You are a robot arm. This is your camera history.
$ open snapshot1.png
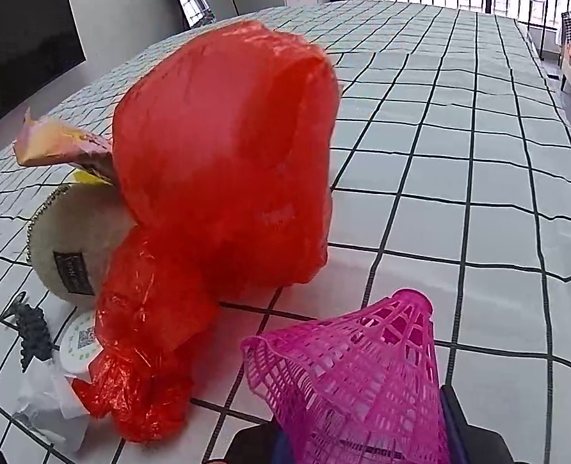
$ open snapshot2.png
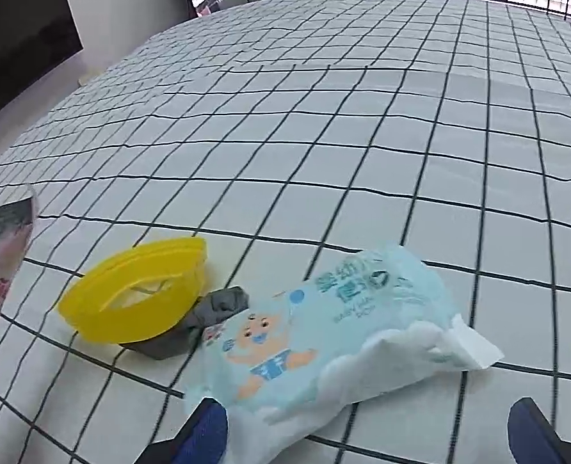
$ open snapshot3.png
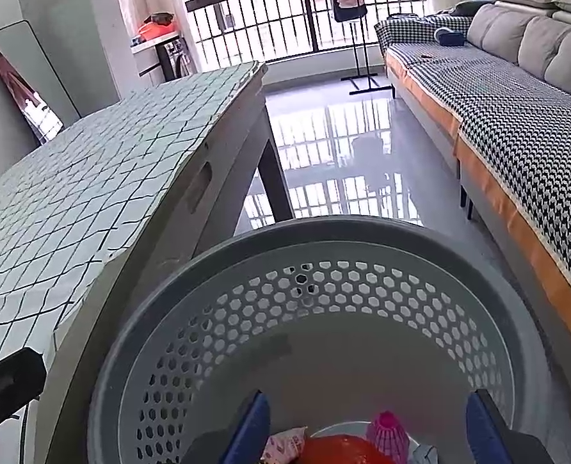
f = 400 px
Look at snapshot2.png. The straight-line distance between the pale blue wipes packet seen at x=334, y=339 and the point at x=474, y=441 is 6.4 cm.
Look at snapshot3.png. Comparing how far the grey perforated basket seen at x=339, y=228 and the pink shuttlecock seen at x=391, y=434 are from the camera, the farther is the pink shuttlecock.
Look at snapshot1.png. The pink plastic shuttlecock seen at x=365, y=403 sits 9.5 cm from the camera.
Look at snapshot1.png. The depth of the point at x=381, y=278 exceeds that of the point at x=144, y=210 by 4.3 cm.
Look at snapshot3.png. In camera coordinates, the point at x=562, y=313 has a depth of 57.8 cm.
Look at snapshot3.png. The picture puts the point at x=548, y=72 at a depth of 135.4 cm.
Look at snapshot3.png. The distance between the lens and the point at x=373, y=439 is 34.7 cm.
